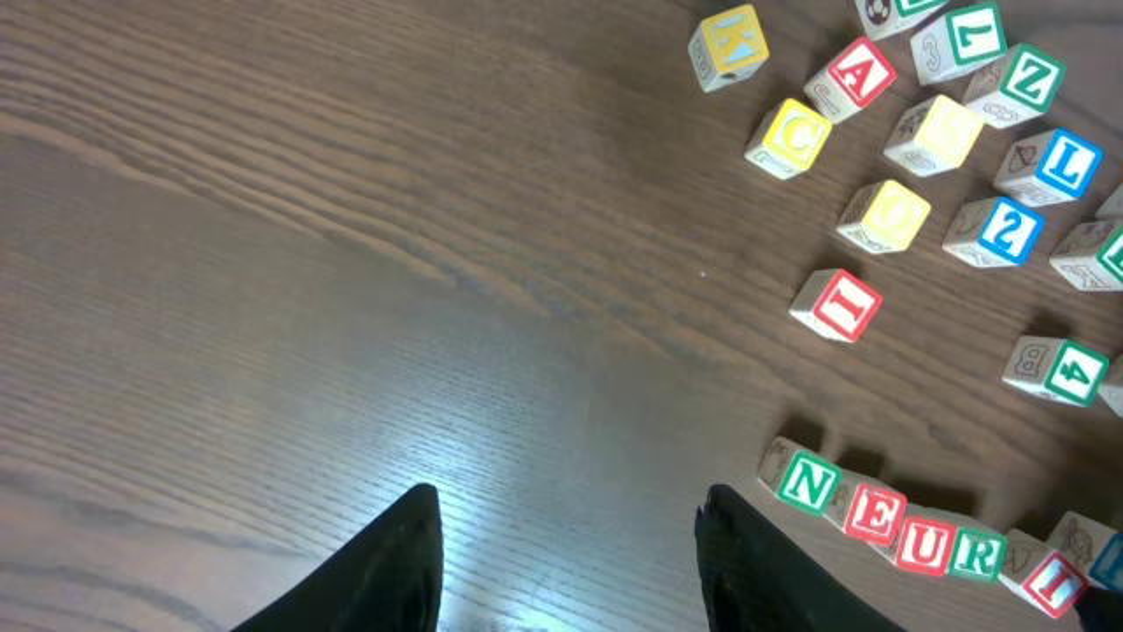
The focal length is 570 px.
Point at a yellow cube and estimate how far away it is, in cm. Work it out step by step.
Location: (886, 211)
Opposite edges: (853, 198), (914, 236)
Span in the image = sqrt((914 - 853)**2 + (236 - 198)**2) = 72 px
Actual span ~ 3.8 cm
Depth = focal length * actual span / span in the image = 570 * 3.8 / 72 = 30.1 cm
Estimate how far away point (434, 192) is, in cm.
33.0
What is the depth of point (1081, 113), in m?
0.339
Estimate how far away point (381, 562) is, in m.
0.068
